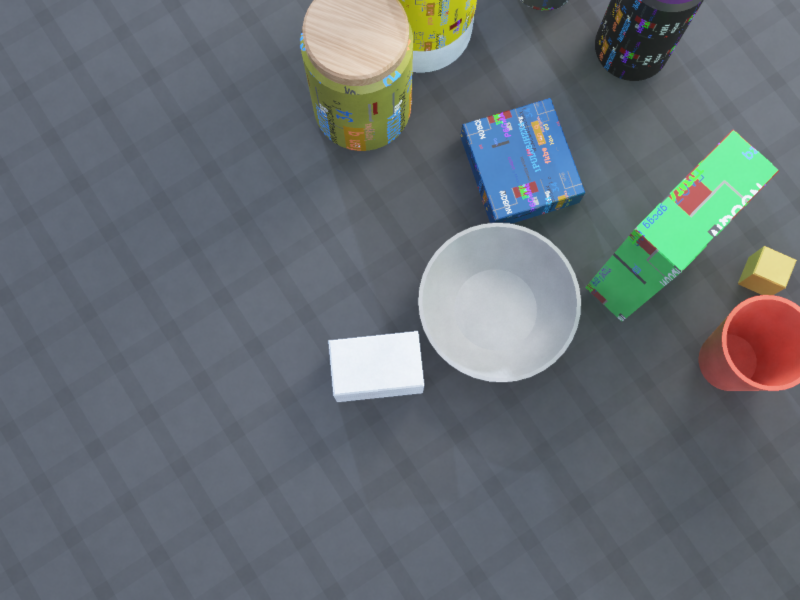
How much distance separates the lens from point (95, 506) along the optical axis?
77.6cm

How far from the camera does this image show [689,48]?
0.85 metres

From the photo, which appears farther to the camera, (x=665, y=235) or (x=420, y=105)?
(x=420, y=105)

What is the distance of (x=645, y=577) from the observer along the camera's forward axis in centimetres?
76.7

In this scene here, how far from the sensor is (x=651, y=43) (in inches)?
30.43

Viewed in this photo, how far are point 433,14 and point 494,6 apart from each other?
12.9cm

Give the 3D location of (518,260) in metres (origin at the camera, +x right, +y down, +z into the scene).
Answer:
(0.094, -0.031, 0.804)

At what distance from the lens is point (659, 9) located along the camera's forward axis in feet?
2.38

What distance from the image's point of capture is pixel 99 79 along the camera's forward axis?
2.777 ft

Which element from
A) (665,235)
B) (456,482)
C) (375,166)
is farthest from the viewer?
(375,166)

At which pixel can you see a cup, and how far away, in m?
(755, 347), 0.793 m

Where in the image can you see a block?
(376, 366)

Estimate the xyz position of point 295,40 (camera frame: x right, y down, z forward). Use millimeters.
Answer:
(-88, -218, 854)

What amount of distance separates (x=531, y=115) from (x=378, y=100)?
5.63 inches

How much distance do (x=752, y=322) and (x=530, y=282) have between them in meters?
0.17

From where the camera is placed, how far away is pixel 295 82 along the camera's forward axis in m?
0.85

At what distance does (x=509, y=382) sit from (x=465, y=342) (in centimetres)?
4.7

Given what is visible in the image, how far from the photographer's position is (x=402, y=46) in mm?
701
